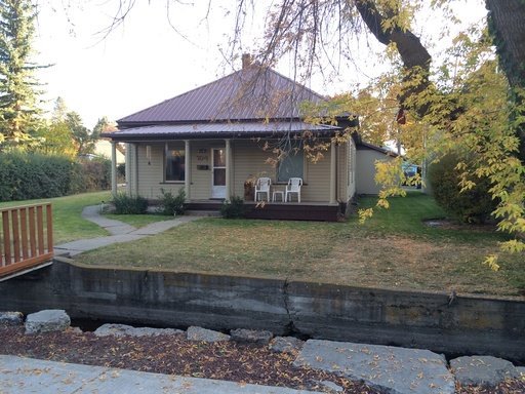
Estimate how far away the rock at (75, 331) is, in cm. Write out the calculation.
Endpoints: (67, 328), (83, 332)
Actual span: about 19.7 cm
Span in the image = sqrt((83 - 67)^2 + (332 - 328)^2) = 16 px
Focal length: about 440 px
Distance = focal length * actual span / span in the image = 440 * 19.7 / 16 = 541.8 cm
